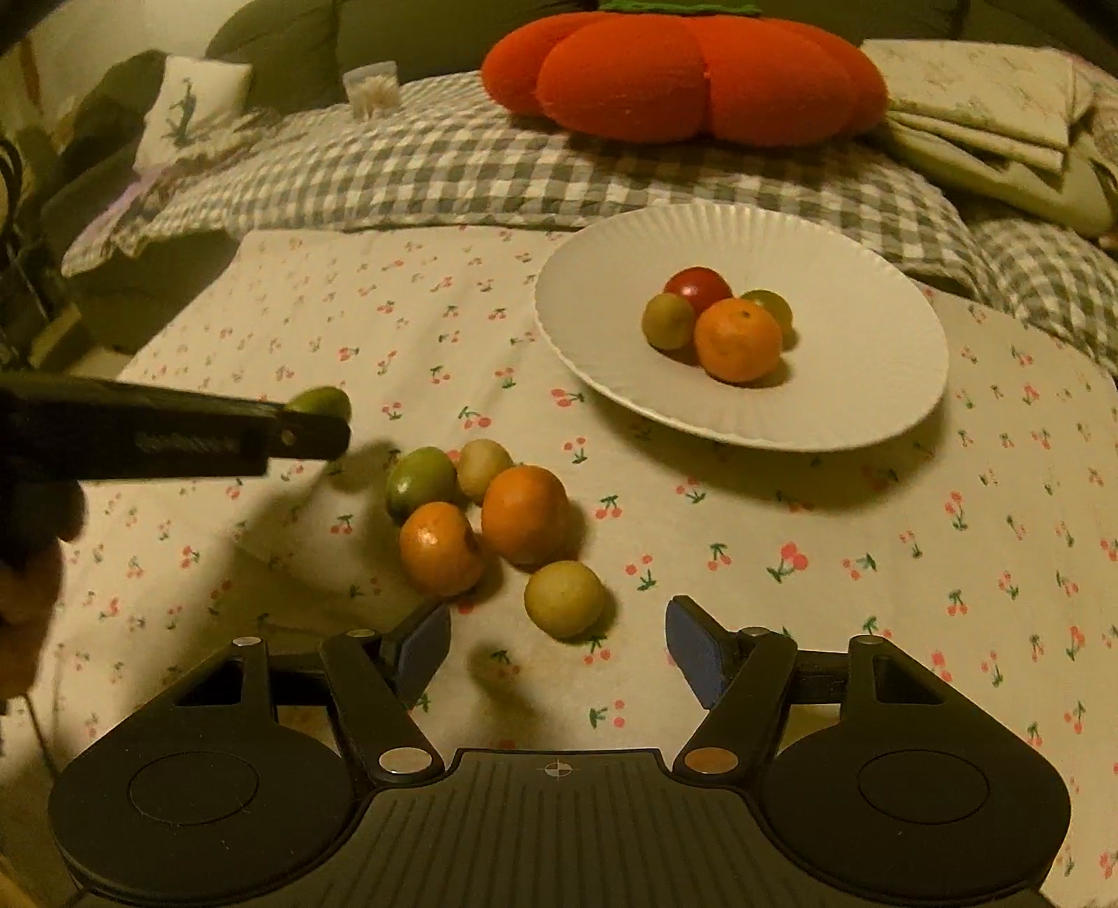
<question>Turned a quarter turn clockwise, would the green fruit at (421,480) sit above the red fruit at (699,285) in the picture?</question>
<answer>Yes.</answer>
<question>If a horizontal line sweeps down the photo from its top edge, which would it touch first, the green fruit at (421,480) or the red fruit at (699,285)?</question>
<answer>The red fruit.</answer>
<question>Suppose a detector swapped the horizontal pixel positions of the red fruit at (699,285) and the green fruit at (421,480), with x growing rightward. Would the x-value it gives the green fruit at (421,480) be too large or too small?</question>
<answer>Too large.</answer>
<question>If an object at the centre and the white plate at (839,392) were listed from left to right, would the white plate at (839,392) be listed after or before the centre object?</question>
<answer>After.</answer>
